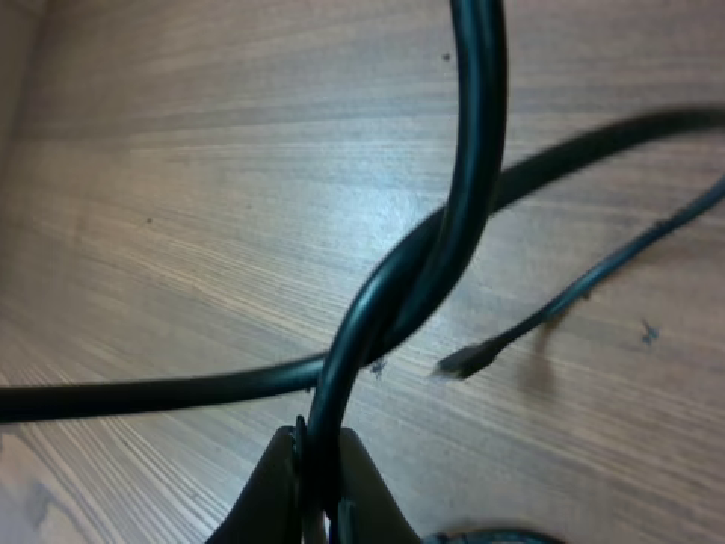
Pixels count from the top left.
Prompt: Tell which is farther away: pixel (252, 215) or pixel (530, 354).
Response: It's pixel (252, 215).

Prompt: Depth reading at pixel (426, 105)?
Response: 11.0 inches.

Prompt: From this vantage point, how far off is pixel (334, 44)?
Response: Somewhere near 12.8 inches.

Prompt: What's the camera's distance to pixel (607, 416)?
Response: Somewhere near 8.4 inches.

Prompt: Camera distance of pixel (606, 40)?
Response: 9.3 inches from the camera.

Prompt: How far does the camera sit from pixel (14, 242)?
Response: 22.0 inches or so.

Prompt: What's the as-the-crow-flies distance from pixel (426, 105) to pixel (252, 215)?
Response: Somewhere around 5.5 inches.

